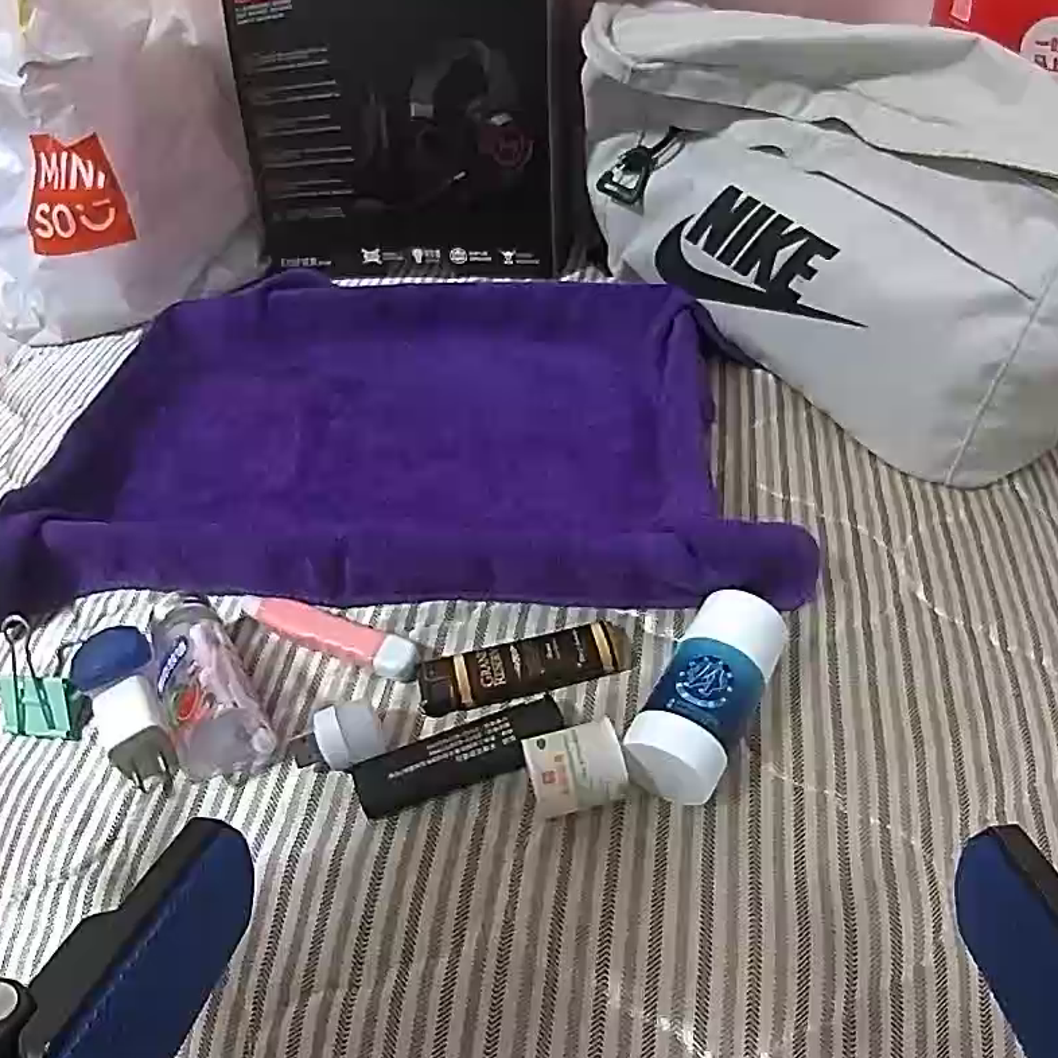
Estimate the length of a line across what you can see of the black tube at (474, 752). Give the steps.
True size ≈ 7.9 cm
Edge pixels: (356, 796), (563, 720)
Apparent size = √((563 − 356)² + (796 − 720)²) = 221 px
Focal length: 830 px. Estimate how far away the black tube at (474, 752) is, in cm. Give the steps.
Distance from the camera = focal length × true size / apparent size = 830 × 7.9 / 221 = 29.7 cm
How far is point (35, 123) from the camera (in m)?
0.346
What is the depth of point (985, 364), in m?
0.327
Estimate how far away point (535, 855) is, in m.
0.270
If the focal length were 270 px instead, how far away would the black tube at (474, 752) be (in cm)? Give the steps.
Distance from the camera = focal length × true size / apparent size = 270 × 7.9 / 221 = 9.7 cm
